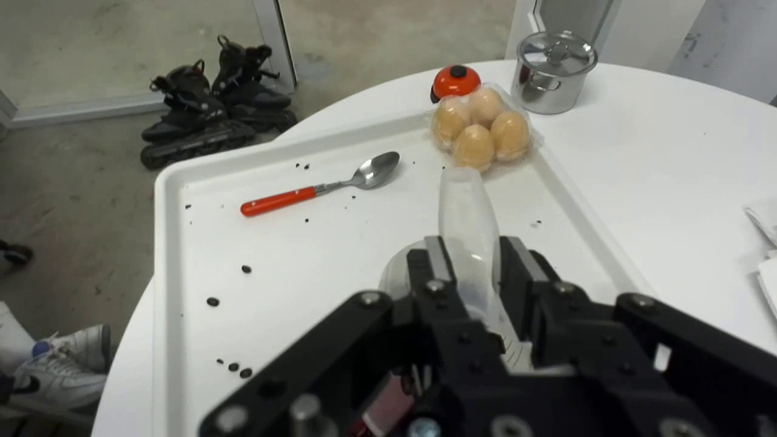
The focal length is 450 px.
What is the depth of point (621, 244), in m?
0.460
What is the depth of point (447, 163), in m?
0.536
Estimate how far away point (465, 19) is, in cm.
201.1
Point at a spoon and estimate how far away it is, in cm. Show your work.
Position in the image: (278, 201)
Opposite edges: (248, 217), (398, 163)
Apparent size = √((398 - 248)² + (217 - 163)²) = 159 px
Real size ≈ 18.0 cm
Distance from the camera = focal length · real size / apparent size = 450 · 18.0 / 159 = 50.9 cm
